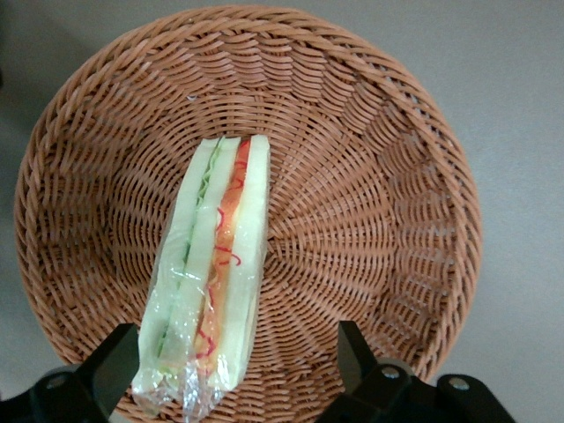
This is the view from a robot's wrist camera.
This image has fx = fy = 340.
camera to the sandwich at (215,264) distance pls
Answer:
0.170 meters
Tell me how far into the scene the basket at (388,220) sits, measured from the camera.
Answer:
0.245 meters
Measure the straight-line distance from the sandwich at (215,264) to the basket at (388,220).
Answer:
0.134 meters
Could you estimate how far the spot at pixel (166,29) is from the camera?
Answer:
0.190 meters
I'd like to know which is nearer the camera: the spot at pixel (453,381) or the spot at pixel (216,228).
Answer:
the spot at pixel (453,381)
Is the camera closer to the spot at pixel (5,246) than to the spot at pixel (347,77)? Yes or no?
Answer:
no
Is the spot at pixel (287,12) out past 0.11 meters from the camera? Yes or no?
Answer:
yes
